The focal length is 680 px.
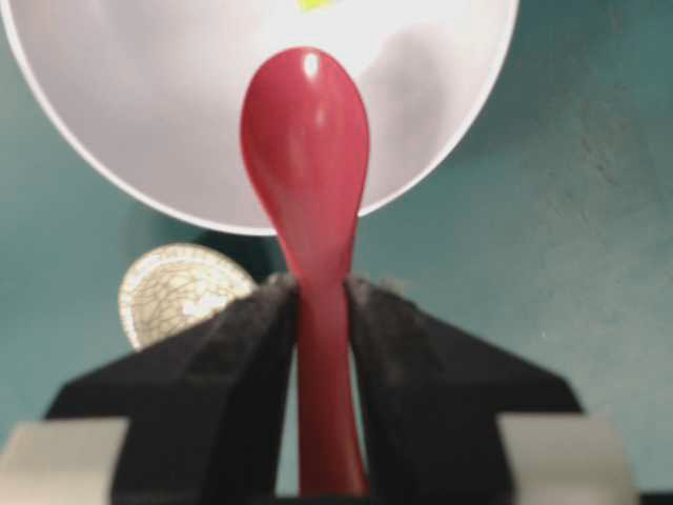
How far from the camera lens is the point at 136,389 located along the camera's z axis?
85 mm

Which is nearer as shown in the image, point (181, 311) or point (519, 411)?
point (519, 411)

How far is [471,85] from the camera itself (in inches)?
8.72

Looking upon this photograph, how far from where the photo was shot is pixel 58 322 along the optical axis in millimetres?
336

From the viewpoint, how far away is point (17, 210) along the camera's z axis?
309 millimetres

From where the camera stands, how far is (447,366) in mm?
90

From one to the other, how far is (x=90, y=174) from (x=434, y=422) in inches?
10.14

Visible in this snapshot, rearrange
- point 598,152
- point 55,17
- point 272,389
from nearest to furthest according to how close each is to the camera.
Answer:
1. point 272,389
2. point 55,17
3. point 598,152

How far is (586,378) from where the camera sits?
0.344m

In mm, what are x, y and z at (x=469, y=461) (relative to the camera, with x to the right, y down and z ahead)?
(15, 22, 75)

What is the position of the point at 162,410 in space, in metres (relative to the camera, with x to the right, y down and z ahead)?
(-0.020, 0.017, 0.080)

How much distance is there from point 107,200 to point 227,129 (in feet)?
0.266

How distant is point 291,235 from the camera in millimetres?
156

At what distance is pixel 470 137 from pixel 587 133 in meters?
0.049

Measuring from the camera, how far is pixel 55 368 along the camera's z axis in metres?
0.348

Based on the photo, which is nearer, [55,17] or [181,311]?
[55,17]

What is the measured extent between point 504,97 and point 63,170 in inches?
7.55

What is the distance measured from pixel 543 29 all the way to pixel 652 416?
0.683ft

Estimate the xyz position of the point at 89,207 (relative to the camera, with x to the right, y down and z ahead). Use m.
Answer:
(-0.109, -0.025, 0.308)

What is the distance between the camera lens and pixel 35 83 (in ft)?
0.707

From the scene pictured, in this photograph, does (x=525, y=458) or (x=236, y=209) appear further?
(x=236, y=209)

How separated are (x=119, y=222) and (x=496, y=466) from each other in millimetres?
267

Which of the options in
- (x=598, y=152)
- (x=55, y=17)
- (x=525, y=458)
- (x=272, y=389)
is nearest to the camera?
(x=525, y=458)
